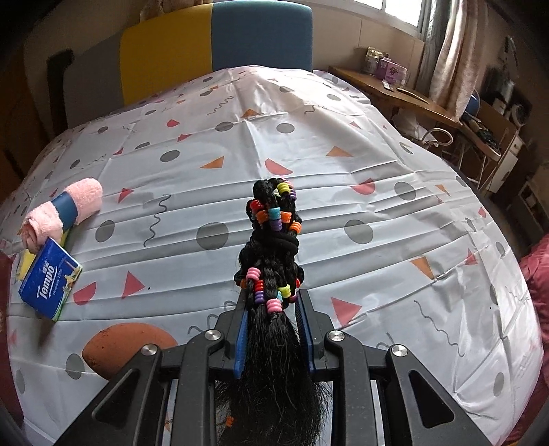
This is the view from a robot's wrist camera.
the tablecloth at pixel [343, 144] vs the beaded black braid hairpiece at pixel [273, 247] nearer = The beaded black braid hairpiece
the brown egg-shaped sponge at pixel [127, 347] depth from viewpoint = 3.6 inches
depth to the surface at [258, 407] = 3.0 inches
